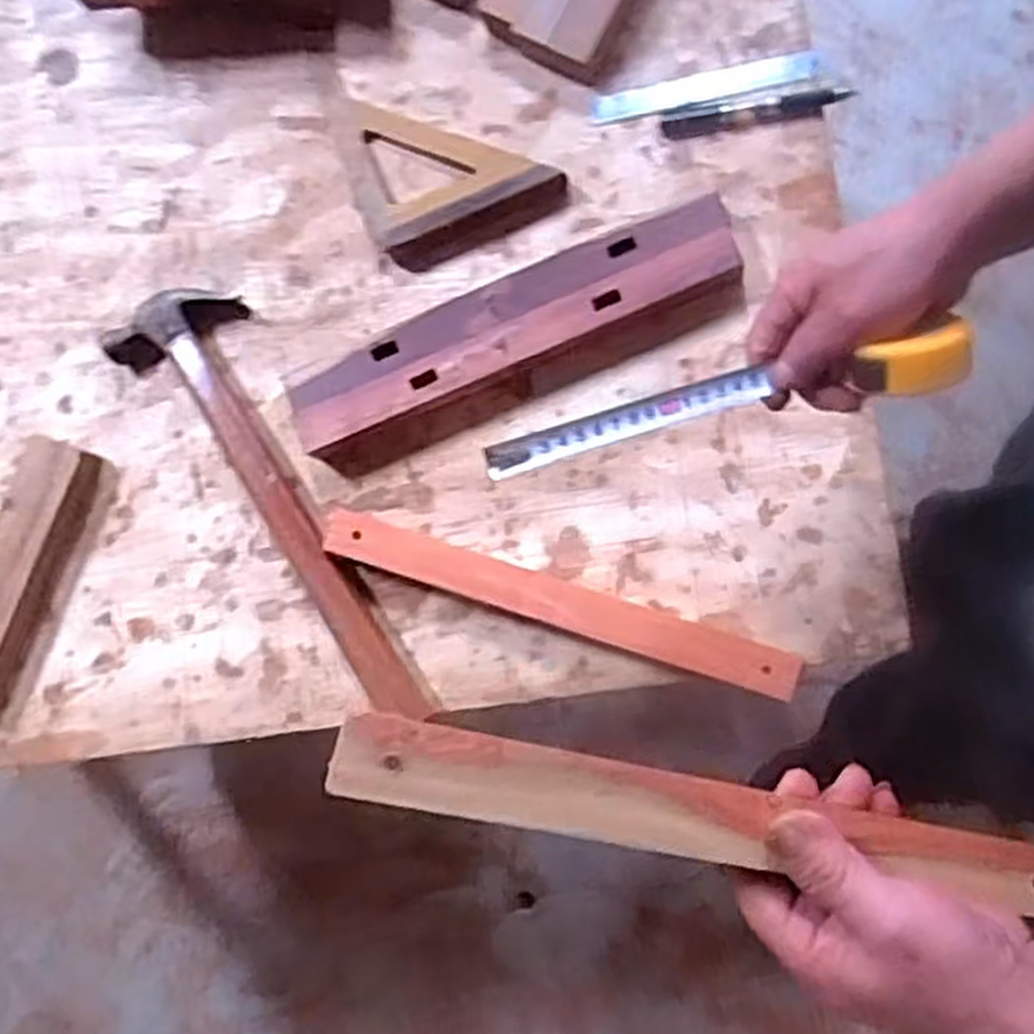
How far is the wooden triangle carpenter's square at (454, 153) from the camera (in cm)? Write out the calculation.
Edge pixels: (353, 173), (562, 173)
Actual size parallel to the image plane ≈ 15.3 cm
Size in the image = 562 − 353 = 209 px
Focal length ≈ 950 px
Distance = focal length × actual size ÷ size in the image = 950 × 15.3 ÷ 209 = 69.5 cm
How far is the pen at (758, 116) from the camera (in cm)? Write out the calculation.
Edge pixels: (659, 127), (854, 93)
Actual size parallel to the image plane ≈ 14.2 cm
Size in the image = √((854 − 659)² + (127 − 93)²) = 198 px
Distance = focal length × actual size ÷ size in the image = 950 × 14.2 ÷ 198 = 68.1 cm
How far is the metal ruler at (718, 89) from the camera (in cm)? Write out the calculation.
Edge pixels: (590, 113), (818, 62)
Actual size parallel to the image plane ≈ 17.1 cm
Size in the image = √((818 − 590)² + (113 − 62)²) = 234 px
Distance = focal length × actual size ÷ size in the image = 950 × 17.1 ÷ 234 = 69.4 cm
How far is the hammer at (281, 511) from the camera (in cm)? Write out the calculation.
Edge pixels: (135, 309), (439, 709)
Actual size parallel to the image plane ≈ 35.4 cm
Size in the image = √((439 − 135)² + (709 − 309)²) = 502 px
Distance = focal length × actual size ÷ size in the image = 950 × 35.4 ÷ 502 = 67.0 cm
